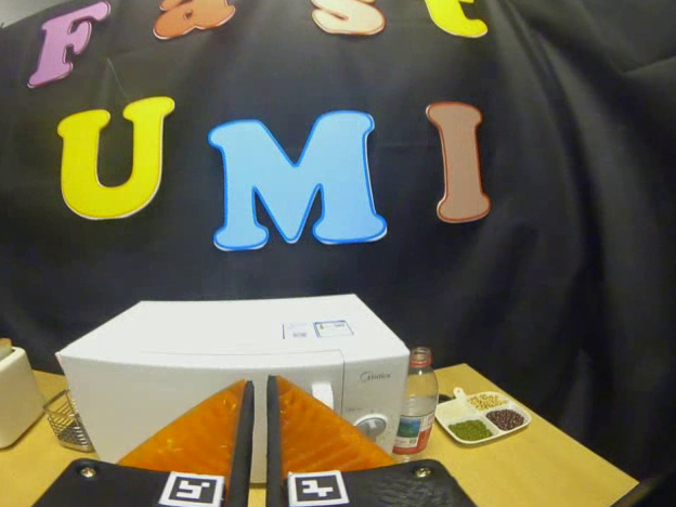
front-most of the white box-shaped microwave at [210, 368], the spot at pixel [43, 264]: white box-shaped microwave at [210, 368]
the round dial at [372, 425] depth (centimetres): 36.5
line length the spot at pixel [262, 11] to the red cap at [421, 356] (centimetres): 88.3
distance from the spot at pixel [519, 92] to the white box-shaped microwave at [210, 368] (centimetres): 93.6
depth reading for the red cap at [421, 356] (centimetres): 41.1
